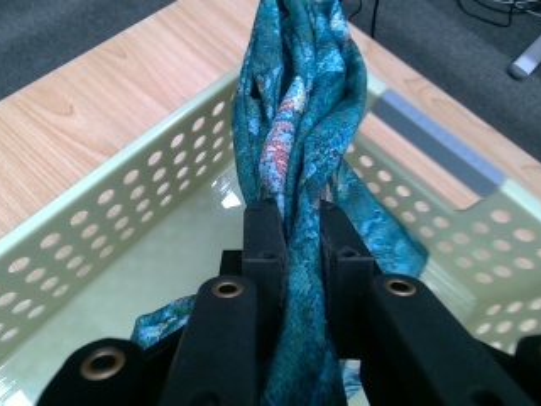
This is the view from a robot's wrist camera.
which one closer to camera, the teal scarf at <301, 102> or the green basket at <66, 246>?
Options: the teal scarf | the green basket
the teal scarf
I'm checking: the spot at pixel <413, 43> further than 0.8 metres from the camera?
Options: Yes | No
Yes
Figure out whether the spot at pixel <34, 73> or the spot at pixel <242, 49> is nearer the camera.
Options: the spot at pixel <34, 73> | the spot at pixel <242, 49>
the spot at pixel <242, 49>
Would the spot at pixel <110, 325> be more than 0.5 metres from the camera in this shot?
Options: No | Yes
No
